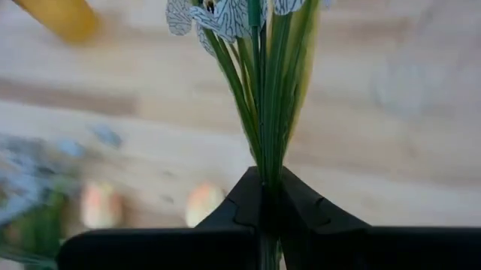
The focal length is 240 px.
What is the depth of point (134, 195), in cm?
27.0
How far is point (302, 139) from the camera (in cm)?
26.0
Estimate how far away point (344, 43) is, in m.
0.29
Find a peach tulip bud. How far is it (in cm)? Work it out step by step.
Position in the image: (206, 197)
Endpoints: (185, 218), (217, 186)
Size in the image = sqrt((217 - 185)^2 + (218 - 186)^2) = 45 px
True size: about 4.6 cm
Distance = focal length * true size / size in the image = 240 * 4.6 / 45 = 24.5 cm
